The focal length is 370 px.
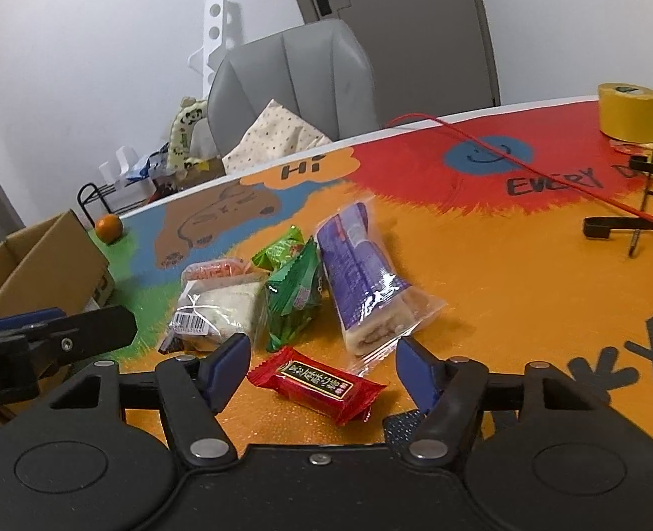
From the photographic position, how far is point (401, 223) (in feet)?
0.981

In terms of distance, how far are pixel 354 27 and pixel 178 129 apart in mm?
955

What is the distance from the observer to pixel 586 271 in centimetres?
19.9

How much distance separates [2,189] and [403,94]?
280.3cm

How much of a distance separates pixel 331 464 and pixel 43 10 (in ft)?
8.572

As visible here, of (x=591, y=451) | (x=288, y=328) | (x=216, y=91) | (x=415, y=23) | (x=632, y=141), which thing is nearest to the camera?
(x=591, y=451)

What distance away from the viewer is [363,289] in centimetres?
20.7

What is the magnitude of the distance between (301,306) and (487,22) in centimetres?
188.5

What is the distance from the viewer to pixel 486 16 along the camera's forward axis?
1.402 m

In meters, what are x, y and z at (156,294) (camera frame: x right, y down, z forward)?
(-0.160, 0.029, 0.328)

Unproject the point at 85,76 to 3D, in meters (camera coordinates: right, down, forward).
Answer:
(-1.402, -1.091, 1.636)

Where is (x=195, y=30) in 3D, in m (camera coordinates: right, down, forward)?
(-0.654, -1.178, 1.527)

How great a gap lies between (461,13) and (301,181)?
165.6cm

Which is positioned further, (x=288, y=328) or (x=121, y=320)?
(x=288, y=328)

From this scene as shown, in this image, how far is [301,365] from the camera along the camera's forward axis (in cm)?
19.6

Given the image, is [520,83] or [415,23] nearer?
[520,83]

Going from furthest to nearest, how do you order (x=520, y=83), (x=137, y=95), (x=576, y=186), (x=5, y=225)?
(x=5, y=225)
(x=137, y=95)
(x=520, y=83)
(x=576, y=186)

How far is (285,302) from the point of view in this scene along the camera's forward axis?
0.211 m

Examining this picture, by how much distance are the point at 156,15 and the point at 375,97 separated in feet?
4.837

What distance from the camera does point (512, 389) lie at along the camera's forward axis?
0.277 feet

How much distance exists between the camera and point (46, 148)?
1.917 metres

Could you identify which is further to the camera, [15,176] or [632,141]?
[15,176]

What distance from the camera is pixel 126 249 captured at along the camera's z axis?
437 mm
